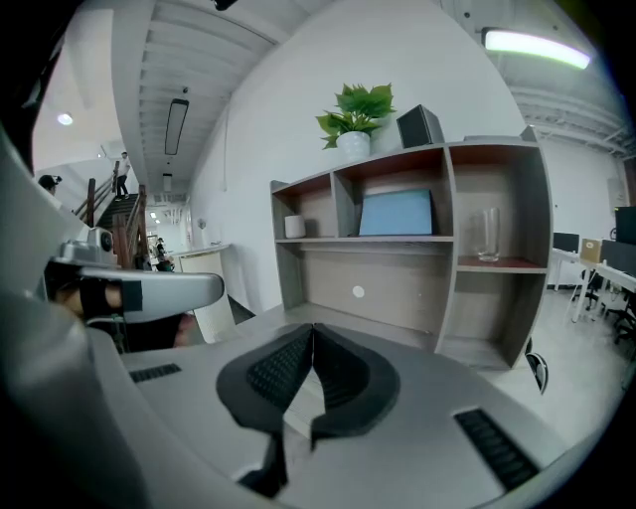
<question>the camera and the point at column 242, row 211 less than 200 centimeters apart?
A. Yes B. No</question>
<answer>A</answer>
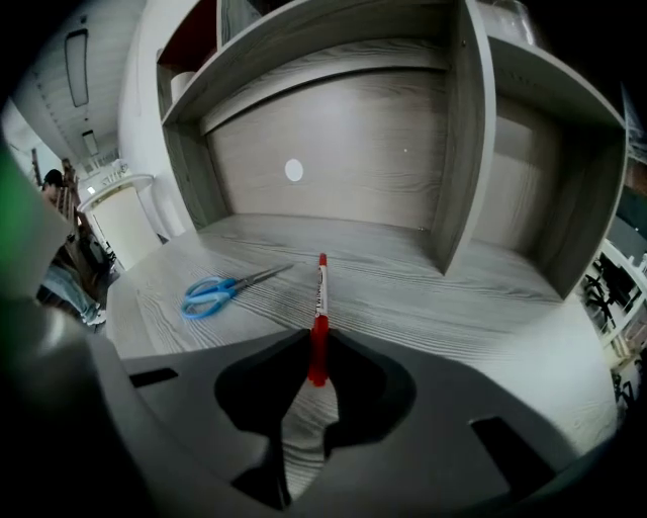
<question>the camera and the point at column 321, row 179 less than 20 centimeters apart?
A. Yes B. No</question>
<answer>B</answer>
